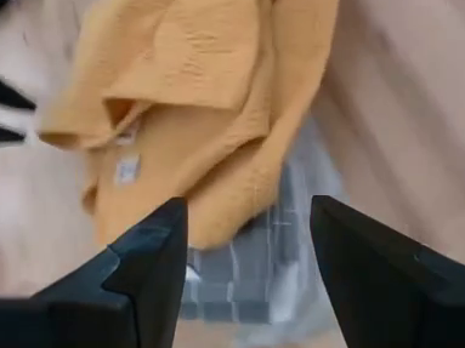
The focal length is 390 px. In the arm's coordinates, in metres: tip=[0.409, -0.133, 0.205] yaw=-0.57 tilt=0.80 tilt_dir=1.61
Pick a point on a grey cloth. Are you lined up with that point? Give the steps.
Grey cloth: at (249, 261)
Where the gripper would land if it went straight down: (374, 244)
Error right in the image ≈ -0.060 m
Error up in the image ≈ -0.012 m
Image right, in the arm's axes = (cos(yaw), sin(yaw)) = (cos(-0.57), sin(-0.57)) = (0.842, -0.540)
Image up, in the arm's axes = (-sin(yaw), cos(yaw)) = (0.540, 0.842)
Move = error right × image right + error up × image up = -0.060 × (0.842, -0.540) + (-0.012) × (0.540, 0.842) = (-0.057, 0.022) m
Goal = tip + move = (0.409, -0.133) + (-0.057, 0.022) = (0.352, -0.111) m
Distance to move = √((-0.057)² + 0.022²) = 0.061 m
Lined up (within 0.02 m)? 0.061 ≥ 0.02, so no
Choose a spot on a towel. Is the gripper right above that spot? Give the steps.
Towel: at (214, 91)
Where the gripper would land if it went straight down: (374, 244)
Error right in the image ≈ -0.068 m
Error up in the image ≈ 0.091 m
Image right, in the arm's axes = (cos(yaw), sin(yaw)) = (cos(-0.57), sin(-0.57)) = (0.842, -0.540)
Image up, in the arm's axes = (-sin(yaw), cos(yaw)) = (0.540, 0.842)
Move = error right × image right + error up × image up = -0.068 × (0.842, -0.540) + 0.091 × (0.540, 0.842) = (-0.008, 0.113) m
Goal = tip + move = (0.409, -0.133) + (-0.008, 0.113) = (0.401, -0.020) m
Distance to move = √((-0.008)² + 0.113²) = 0.113 m
Lined up (within 0.02 m)? 0.113 ≥ 0.02, so no
